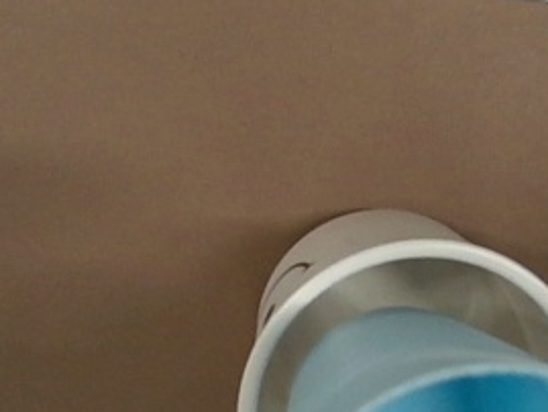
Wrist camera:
Along the viewing direction, how far away is the point at <394, 135> in m? Roughly is fine. Just the number. 0.27
Along the viewing direction, how far away is the point at <322, 325> in m? Roughly is fine. Just the number. 0.25
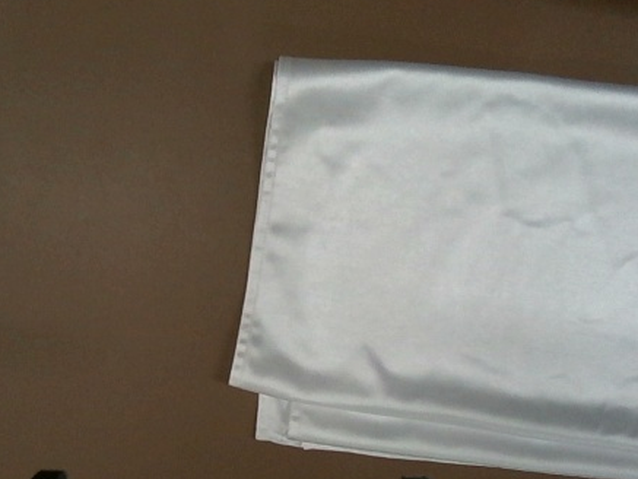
Along the viewing direction, how far away is the point at <267, 289> in m? Roughly is fine. Just the number. 0.53
Along the viewing direction, how far away is the point at <111, 359> in m? Roughly is fine. Just the number. 0.52
